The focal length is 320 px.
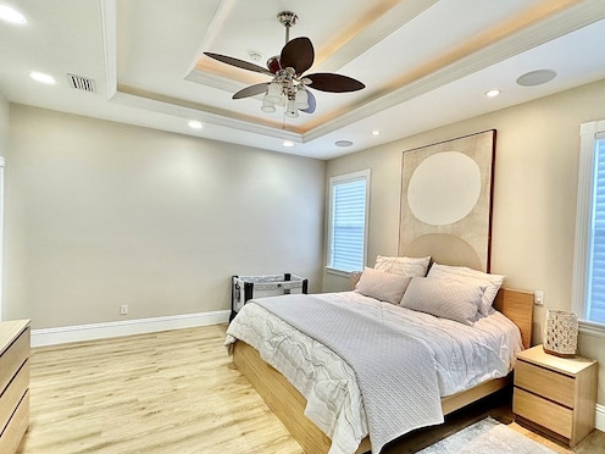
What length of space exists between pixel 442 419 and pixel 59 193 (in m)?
4.51

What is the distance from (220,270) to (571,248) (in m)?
4.19

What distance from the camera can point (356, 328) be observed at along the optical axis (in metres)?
2.45

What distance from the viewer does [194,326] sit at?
15.3ft

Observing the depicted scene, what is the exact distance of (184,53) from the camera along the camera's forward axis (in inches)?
110

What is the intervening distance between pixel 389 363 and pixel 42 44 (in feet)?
10.6

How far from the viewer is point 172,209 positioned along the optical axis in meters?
4.54

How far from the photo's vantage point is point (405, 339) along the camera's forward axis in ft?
7.24

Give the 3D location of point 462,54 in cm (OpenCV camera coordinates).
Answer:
(129, -137, 253)

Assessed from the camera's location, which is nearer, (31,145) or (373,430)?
(373,430)

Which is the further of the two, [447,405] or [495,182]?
[495,182]

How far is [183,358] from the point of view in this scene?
11.7 feet

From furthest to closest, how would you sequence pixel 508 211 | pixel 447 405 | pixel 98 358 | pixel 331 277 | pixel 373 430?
1. pixel 331 277
2. pixel 98 358
3. pixel 508 211
4. pixel 447 405
5. pixel 373 430

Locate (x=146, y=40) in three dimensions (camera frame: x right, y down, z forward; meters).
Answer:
(-1.20, -1.45, 2.65)

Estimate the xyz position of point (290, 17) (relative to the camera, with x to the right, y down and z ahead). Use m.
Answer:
(-0.07, -1.49, 2.36)

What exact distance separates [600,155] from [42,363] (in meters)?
5.42

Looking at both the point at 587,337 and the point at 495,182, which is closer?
the point at 587,337

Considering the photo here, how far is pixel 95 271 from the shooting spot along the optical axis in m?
4.14

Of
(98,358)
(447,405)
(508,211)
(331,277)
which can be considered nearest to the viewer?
(447,405)

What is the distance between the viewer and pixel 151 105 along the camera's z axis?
12.1ft

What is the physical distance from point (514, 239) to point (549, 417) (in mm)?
1480

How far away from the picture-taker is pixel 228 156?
490cm

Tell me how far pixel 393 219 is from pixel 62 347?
427 cm
